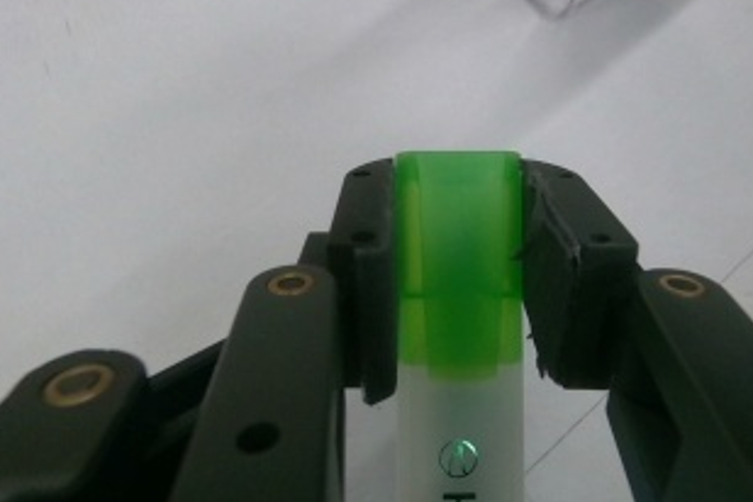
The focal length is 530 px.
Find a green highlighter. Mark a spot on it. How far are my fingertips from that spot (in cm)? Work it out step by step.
Where the fingertips would meet: pixel (445, 233), depth ≈ 10.8 cm
Green highlighter: pixel (459, 283), depth ≈ 8.8 cm
Forward = object depth − fingertip depth = 8.8 − 10.8 = -2.0 cm
Right of the fingertips ≈ 0.2 cm
Down from the fingertips ≈ 0.9 cm
Straight-line distance = √(forward² + right² + down²) = √((-2.0)² + 0.2² + 0.9²) = 2.2 cm
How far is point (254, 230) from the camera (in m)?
0.165
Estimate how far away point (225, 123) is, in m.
0.175
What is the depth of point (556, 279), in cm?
8.5
